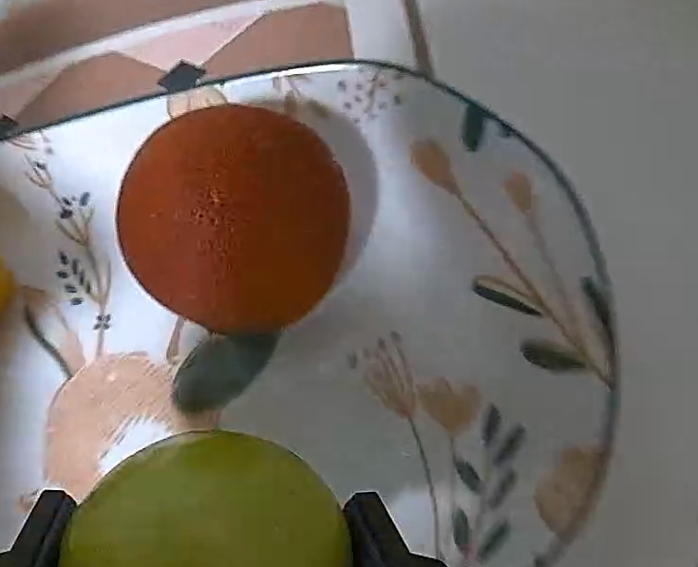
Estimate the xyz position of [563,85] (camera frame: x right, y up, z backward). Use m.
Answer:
(0.071, 0.063, -0.172)

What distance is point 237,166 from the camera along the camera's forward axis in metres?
0.12

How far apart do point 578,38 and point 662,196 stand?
0.06 metres

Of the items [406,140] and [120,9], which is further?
[120,9]

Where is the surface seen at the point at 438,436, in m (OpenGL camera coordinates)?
(0.024, -0.038, -0.147)

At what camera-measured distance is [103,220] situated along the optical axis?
0.570 feet

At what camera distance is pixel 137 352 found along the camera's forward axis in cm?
16.5

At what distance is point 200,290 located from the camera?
122 millimetres

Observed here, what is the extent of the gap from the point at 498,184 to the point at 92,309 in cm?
12.5

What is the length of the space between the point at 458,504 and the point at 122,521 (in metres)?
0.09

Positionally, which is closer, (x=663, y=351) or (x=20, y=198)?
(x=663, y=351)

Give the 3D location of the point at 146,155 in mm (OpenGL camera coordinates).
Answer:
(-44, 30, -124)

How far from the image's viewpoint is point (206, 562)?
7.5 centimetres

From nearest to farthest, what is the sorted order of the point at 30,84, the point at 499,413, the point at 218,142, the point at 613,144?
the point at 218,142 < the point at 499,413 < the point at 613,144 < the point at 30,84

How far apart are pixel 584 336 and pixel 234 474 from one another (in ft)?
0.29

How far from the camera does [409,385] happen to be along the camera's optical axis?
15.1 cm

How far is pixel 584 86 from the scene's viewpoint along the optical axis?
171 mm

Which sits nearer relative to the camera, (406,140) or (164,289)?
(164,289)

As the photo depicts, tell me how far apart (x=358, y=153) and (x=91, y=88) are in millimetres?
111

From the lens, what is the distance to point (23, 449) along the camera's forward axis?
0.533 ft

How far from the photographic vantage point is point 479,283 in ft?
0.50

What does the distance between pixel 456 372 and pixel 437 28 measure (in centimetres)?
11.2

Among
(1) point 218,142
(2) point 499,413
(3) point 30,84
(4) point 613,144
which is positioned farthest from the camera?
(3) point 30,84
